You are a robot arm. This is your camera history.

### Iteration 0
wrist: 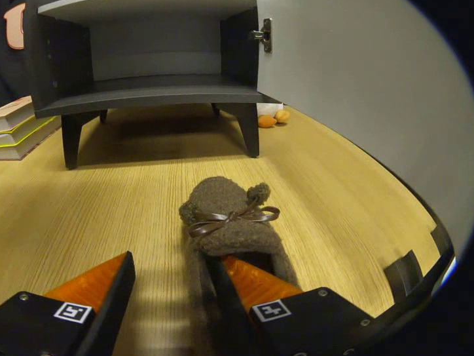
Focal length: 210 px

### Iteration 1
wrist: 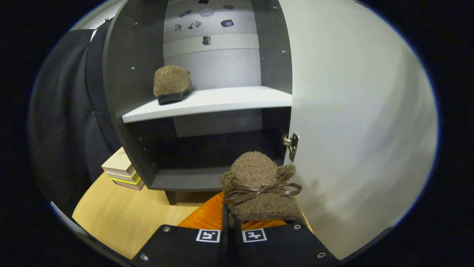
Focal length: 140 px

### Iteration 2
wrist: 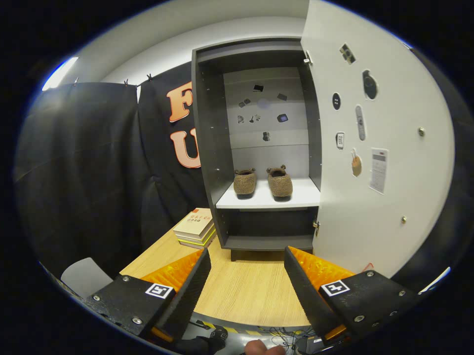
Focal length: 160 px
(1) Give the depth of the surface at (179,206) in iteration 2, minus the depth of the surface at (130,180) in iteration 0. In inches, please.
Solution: 31.7 in.
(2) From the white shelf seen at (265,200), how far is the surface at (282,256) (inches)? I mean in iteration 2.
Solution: 12.1 in.
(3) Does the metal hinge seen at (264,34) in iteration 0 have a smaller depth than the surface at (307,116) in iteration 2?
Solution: Yep.
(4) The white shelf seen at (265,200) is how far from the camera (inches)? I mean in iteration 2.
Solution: 18.7 in.
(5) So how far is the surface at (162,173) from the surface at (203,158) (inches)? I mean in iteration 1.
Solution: 4.7 in.
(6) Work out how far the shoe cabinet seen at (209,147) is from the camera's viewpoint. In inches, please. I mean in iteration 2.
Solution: 18.9 in.
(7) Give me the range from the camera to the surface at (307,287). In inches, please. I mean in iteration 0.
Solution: 6.7 in.
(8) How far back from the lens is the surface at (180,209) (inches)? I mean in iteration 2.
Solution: 42.7 in.
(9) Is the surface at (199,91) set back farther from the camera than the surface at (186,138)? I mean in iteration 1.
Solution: Nope.
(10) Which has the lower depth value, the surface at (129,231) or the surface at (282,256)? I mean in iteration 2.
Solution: The surface at (282,256).
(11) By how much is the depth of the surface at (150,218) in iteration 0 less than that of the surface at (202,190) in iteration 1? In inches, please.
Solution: 1.9 in.
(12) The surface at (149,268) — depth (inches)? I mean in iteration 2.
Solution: 20.9 in.
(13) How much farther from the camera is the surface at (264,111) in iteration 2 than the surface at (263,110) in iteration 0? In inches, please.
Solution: 5.3 in.
